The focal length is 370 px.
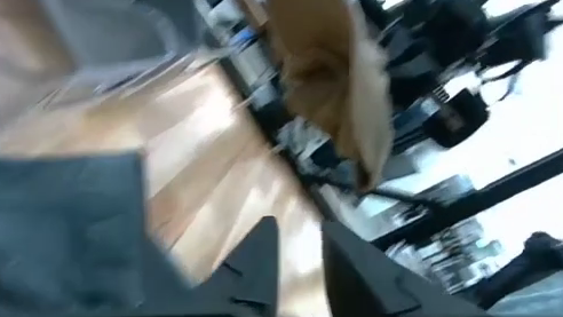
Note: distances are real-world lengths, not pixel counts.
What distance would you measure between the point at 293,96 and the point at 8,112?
0.230 metres

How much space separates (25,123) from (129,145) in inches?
3.57

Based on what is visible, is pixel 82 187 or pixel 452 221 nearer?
pixel 82 187

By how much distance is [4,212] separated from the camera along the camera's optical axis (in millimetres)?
184

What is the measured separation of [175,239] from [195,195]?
0.071 m

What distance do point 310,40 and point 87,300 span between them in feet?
0.850

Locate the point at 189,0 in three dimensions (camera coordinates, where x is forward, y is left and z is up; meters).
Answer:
(0.398, 0.098, 0.167)

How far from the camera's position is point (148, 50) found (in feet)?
1.296

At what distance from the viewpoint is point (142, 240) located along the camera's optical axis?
0.213 meters

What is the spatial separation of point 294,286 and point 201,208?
0.596ft

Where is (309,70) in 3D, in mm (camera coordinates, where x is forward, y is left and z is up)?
(347, -26, 81)

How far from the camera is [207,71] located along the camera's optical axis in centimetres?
59.7

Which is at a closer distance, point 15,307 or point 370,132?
point 15,307

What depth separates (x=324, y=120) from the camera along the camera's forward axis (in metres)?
0.353

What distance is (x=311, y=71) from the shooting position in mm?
348

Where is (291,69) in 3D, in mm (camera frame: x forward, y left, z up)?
(351, -9, 83)

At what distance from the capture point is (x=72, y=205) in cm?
20.2

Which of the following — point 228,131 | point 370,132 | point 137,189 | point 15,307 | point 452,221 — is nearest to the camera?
point 15,307

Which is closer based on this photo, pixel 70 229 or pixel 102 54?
pixel 70 229

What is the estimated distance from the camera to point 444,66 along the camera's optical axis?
391mm

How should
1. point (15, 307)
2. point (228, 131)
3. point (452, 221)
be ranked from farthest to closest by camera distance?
1. point (452, 221)
2. point (228, 131)
3. point (15, 307)

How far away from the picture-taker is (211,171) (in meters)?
0.436

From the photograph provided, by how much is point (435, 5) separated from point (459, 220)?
0.498 m
